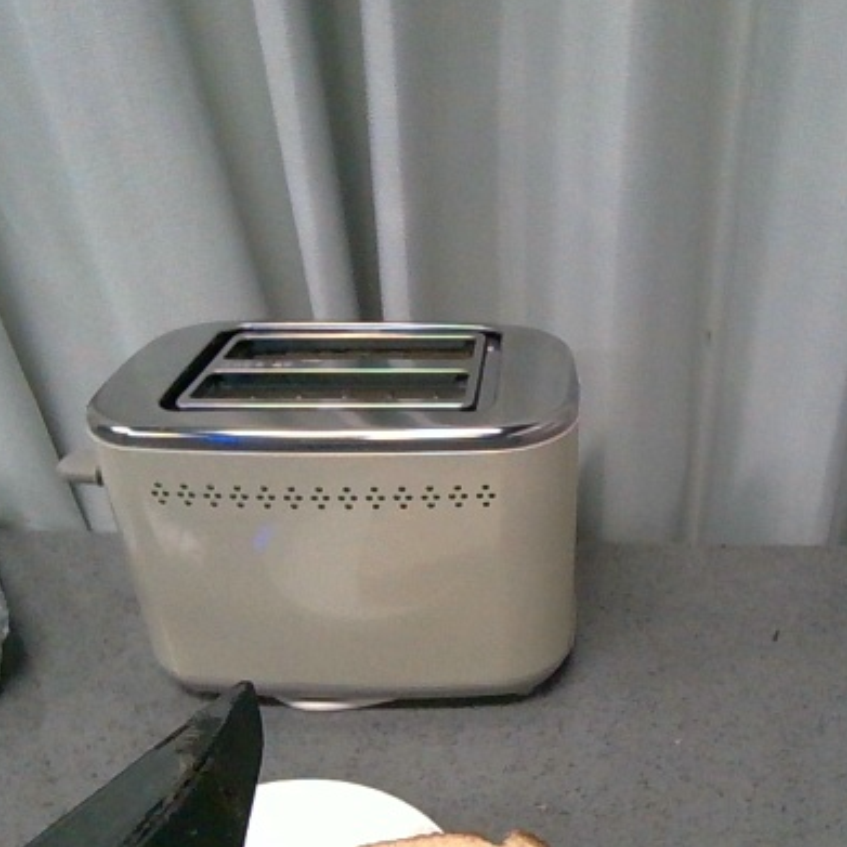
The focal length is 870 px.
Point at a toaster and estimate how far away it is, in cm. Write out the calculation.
Position in the image: (341, 497)
Opposite edges: (115, 515), (575, 515)
Size in the image = 575 - 115 = 460 px
True size ≈ 23.3 cm
Depth = focal length * true size / size in the image = 870 * 23.3 / 460 = 44.1 cm
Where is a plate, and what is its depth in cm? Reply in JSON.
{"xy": [302, 817], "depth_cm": 42.2}
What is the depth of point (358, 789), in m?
0.428
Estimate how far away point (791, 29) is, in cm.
50.2
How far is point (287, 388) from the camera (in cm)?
44.1
